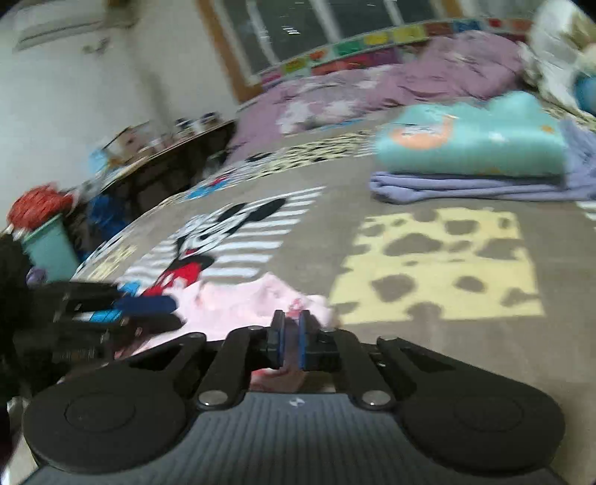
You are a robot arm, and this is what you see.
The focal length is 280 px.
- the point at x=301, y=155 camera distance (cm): 60.3
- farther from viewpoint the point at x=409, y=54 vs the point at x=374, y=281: point at x=409, y=54
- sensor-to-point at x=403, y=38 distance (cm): 104.9
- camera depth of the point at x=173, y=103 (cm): 186.8
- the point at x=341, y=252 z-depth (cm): 22.2
